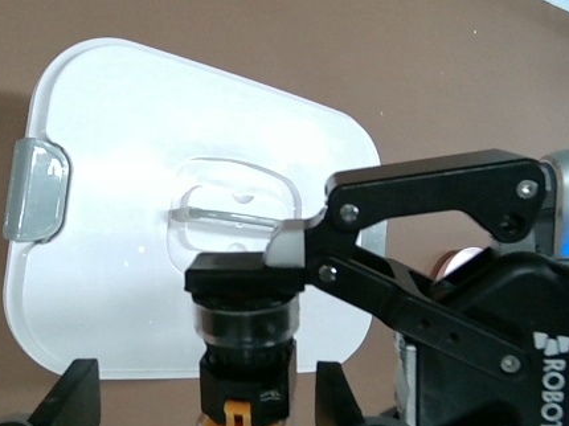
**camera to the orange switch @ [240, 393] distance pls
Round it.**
16 cm

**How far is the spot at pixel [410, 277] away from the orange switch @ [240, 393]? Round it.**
7 cm

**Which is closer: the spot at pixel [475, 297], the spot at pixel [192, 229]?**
the spot at pixel [475, 297]

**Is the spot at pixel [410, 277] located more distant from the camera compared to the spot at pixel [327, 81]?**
no

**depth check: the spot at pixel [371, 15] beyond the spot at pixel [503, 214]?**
yes

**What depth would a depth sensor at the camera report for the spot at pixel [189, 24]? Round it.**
55 cm

